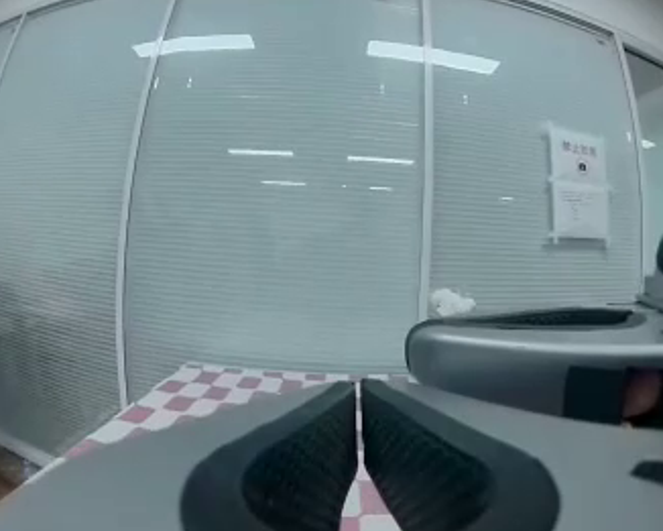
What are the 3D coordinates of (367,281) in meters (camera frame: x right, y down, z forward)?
(0.120, 0.056, 1.032)

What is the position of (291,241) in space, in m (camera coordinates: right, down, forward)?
(-0.134, -0.081, 1.027)

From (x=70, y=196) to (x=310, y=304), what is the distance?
1.06 m

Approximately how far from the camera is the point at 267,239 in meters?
1.03

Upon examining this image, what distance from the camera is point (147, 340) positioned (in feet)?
3.45

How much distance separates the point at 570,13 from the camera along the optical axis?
916mm

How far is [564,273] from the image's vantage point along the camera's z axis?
40.49 inches

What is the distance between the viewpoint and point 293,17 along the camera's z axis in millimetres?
979

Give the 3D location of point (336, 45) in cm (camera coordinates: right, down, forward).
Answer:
(1.1, -83.3, 98.5)

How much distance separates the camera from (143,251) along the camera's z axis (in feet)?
3.39

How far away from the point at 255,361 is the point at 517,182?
3.797ft

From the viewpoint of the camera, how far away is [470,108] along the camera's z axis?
0.99 metres

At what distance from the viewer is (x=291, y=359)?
1.05 metres

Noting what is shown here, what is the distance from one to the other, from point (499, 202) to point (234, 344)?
3.526ft

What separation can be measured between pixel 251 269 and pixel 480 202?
847 mm

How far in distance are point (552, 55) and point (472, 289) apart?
1.11m

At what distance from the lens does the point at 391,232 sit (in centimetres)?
102.2

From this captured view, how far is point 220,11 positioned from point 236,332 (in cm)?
128.4
